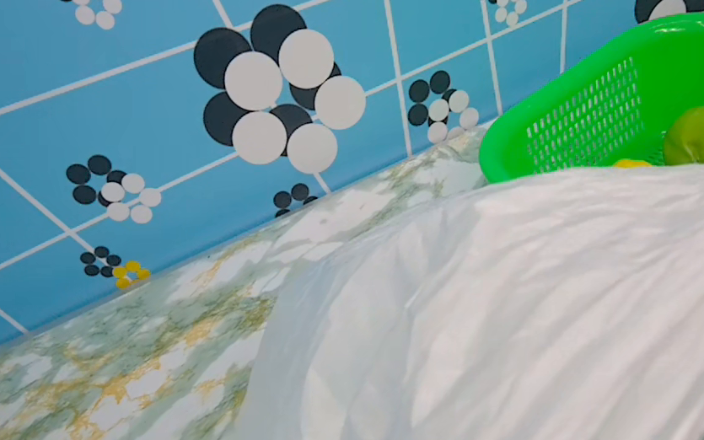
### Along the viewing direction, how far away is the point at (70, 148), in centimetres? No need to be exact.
Approximately 57 centimetres.

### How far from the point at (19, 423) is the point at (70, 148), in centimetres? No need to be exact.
Approximately 24 centimetres.

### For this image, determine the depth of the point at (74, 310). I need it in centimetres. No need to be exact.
Approximately 65 centimetres.

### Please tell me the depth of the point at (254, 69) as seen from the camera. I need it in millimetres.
Approximately 580 millimetres.

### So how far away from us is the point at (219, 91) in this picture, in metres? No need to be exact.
Approximately 0.58 metres.

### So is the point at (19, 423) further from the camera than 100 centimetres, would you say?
No.

